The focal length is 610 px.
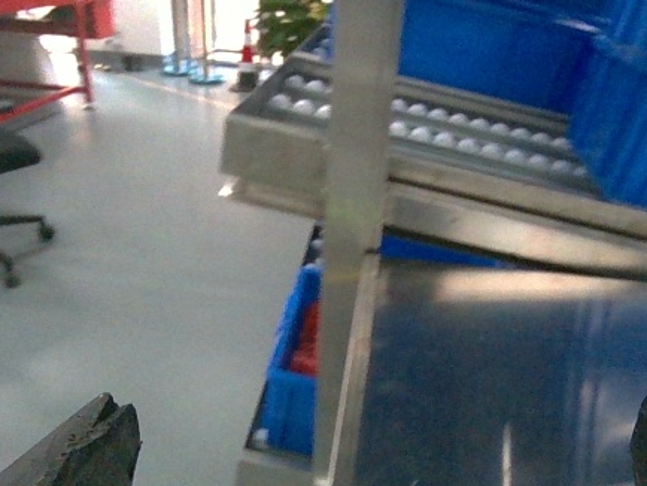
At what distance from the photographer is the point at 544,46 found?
1106 millimetres

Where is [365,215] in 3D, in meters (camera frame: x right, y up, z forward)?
(0.046, 0.030, 0.665)

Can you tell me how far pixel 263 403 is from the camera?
3.555ft

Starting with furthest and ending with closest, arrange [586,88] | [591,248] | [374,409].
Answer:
[586,88] → [591,248] → [374,409]

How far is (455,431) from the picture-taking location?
43.5 cm

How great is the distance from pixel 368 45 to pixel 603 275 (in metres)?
0.38

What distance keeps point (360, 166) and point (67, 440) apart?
0.57 metres

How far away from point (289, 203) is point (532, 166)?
384 mm

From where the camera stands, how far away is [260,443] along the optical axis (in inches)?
38.90

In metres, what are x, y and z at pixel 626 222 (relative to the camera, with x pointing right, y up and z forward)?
(0.354, 0.023, 0.696)

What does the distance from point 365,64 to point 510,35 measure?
626mm

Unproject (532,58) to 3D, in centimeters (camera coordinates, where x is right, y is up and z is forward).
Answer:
(38.4, 33.8, 111.7)

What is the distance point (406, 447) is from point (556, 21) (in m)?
0.87

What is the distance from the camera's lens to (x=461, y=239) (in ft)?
2.26

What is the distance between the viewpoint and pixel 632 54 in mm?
764

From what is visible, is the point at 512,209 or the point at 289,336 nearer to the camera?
the point at 512,209

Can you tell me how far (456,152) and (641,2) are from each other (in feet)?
0.97

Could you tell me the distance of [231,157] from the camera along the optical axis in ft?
2.26

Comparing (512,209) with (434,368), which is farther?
(512,209)

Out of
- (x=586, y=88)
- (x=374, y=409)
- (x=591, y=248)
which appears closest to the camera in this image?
(x=374, y=409)

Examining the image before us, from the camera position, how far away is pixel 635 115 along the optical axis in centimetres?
72.6

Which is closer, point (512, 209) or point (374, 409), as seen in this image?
point (374, 409)

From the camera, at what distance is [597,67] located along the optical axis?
0.93 metres
